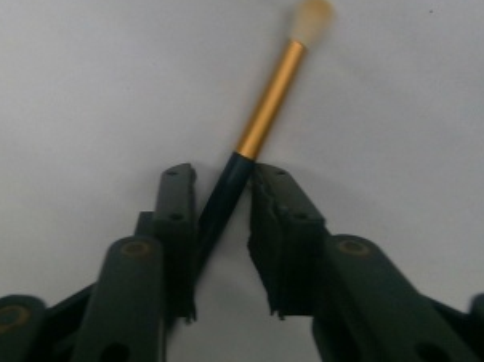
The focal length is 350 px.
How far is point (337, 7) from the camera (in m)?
0.10
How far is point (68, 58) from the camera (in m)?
0.10
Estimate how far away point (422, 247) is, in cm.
11.2
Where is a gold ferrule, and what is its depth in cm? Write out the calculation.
Position in the image: (257, 128)
Endpoints: (244, 156), (298, 43)
Span in pixels = sqrt((298 - 244)**2 + (156 - 43)**2) = 125 px
Real span ~ 3.7 cm
Depth = focal length * real span / span in pixels = 350 * 3.7 / 125 = 10.4 cm
